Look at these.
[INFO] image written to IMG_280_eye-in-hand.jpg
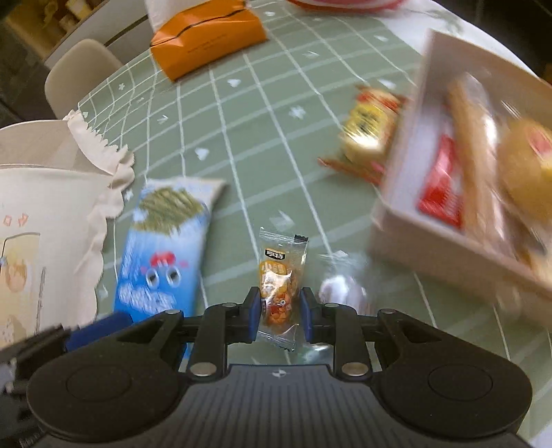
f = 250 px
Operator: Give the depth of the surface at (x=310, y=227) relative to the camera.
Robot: 19.8 centimetres.
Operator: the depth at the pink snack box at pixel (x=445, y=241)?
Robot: 11.7 centimetres.
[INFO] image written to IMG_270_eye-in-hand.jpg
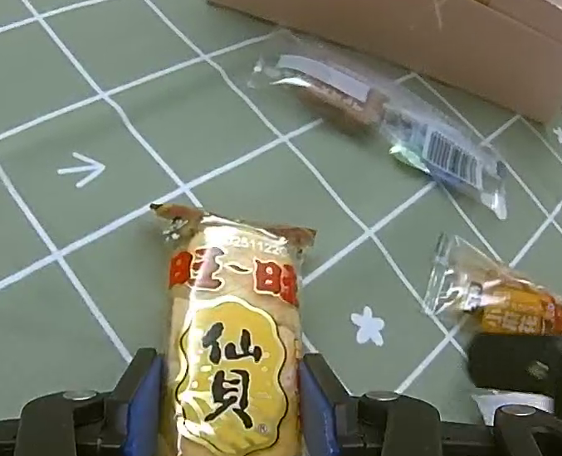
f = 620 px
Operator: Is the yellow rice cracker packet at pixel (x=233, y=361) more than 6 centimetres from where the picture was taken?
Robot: Yep.
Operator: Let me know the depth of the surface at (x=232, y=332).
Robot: 15.2 centimetres.
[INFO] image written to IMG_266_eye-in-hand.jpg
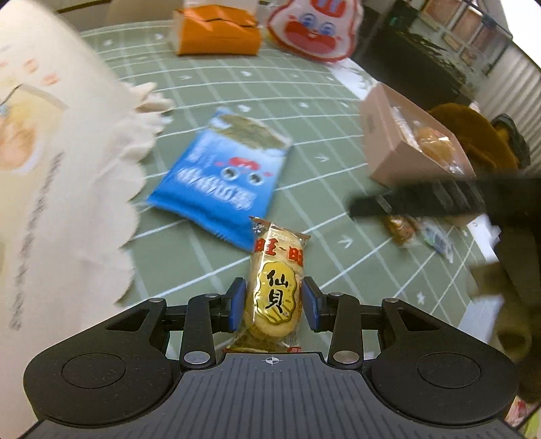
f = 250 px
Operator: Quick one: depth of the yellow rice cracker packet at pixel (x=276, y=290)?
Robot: 14.0 centimetres.
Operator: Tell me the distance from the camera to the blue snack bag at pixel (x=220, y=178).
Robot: 20.6 centimetres.
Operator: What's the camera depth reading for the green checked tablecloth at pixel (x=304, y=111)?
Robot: 33.8 centimetres.
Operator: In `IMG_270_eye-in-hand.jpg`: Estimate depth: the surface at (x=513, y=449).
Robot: 8.3 centimetres.
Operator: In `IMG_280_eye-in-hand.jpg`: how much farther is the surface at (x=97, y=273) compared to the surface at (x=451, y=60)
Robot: 7.5 centimetres.
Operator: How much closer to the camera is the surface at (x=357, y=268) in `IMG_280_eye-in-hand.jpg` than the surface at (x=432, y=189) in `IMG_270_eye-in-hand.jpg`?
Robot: 8.1 centimetres.
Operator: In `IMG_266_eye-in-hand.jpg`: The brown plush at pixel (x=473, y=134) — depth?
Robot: 62.3 centimetres.
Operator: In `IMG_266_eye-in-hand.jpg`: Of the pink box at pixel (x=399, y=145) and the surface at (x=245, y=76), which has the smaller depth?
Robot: The pink box at pixel (x=399, y=145).
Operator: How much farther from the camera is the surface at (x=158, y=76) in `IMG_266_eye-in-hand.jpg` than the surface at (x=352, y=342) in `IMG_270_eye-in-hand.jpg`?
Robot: 8.0 centimetres.
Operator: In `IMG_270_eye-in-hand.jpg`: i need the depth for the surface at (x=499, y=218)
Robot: 27.0 centimetres.
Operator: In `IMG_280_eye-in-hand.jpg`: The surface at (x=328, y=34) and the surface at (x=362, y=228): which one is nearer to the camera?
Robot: The surface at (x=362, y=228).
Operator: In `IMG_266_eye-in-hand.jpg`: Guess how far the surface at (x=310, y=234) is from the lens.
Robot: 22.6 centimetres.
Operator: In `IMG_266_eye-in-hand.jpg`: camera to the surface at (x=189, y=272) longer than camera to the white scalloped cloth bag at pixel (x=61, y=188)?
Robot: Yep.
